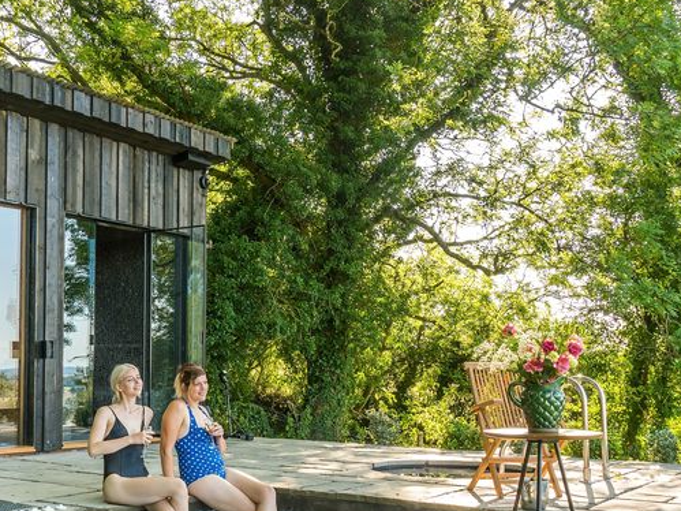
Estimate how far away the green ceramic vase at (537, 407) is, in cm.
301.8
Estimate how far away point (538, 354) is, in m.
3.104
